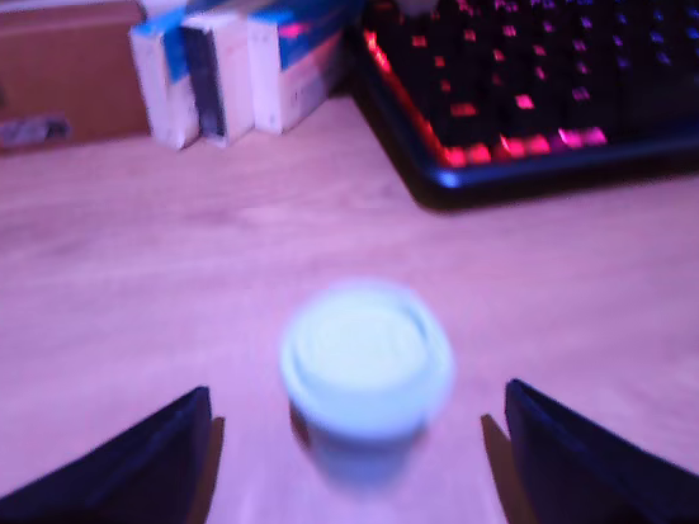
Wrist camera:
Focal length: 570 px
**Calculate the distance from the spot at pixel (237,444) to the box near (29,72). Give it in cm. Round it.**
19 centimeters

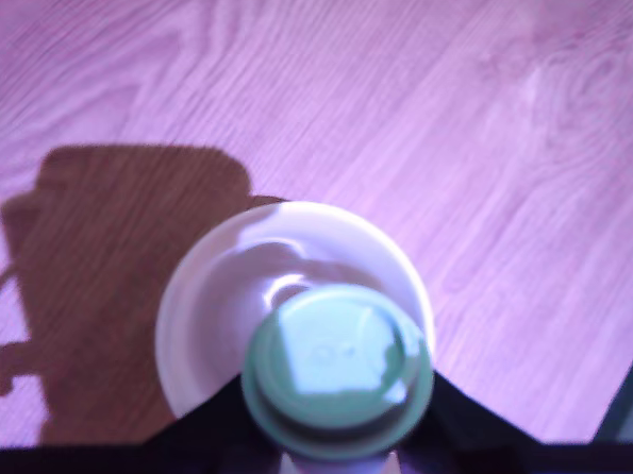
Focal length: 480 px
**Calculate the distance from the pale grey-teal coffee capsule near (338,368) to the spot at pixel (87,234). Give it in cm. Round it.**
17 centimeters

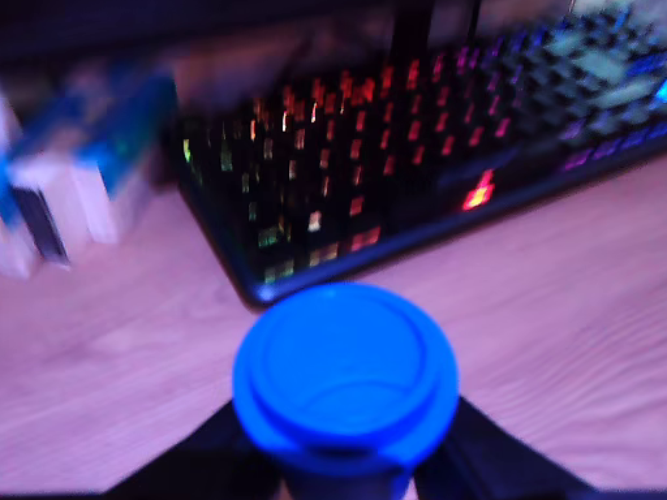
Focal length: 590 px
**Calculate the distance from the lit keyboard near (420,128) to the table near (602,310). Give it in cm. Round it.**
13 centimeters

